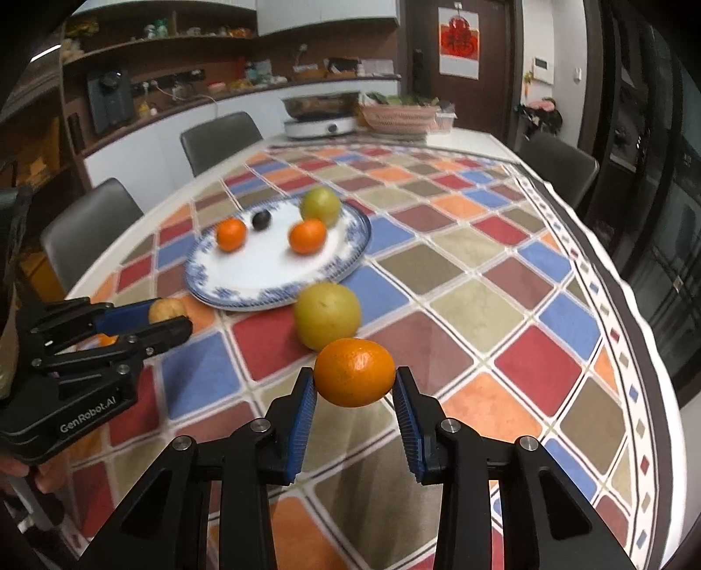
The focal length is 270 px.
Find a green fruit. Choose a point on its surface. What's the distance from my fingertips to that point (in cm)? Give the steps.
Where the fingertips would meet: pixel (357, 376), depth ≈ 12.9 cm
Green fruit: pixel (327, 311), depth ≈ 16.9 cm
Ahead = object depth - fingertip depth = 16.9 - 12.9 = 4.0 cm
Right of the fingertips ≈ -1.8 cm
Down from the fingertips ≈ -3.1 cm
Distance = sqrt(ahead^2 + right^2 + down^2) = sqrt(4.0^2 + (-1.8)^2 + (-3.1)^2) = 5.4 cm
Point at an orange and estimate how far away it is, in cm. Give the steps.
Location: (354, 371)
Opposite edges: (313, 372), (395, 372)
Apparent span = 395 - 313 = 82 px
Physical span ≈ 3.6 cm
Depth = focal length * physical span / apparent span = 270 * 3.6 / 82 = 11.9 cm
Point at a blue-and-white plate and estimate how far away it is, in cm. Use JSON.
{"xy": [263, 274], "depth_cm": 26.0}
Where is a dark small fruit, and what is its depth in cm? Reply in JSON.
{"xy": [261, 220], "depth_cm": 31.3}
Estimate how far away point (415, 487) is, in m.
0.13
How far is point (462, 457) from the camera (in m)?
0.06
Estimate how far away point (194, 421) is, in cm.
15.6
